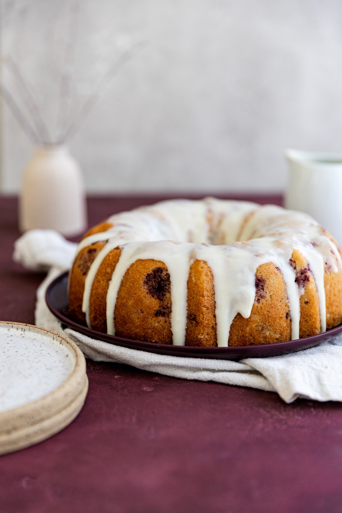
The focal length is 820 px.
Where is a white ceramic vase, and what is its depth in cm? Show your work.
Position in the image: (53, 192)
Edge pixels: (49, 146), (57, 230)
Apparent size = sqrt((57 - 49)**2 + (230 - 146)**2) = 84 px
True size ~ 10.8 cm
Distance from the camera = focal length * true size / apparent size = 820 * 10.8 / 84 = 105.4 cm
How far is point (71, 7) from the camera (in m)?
1.363
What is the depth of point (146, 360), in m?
0.685
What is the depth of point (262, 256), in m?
0.705
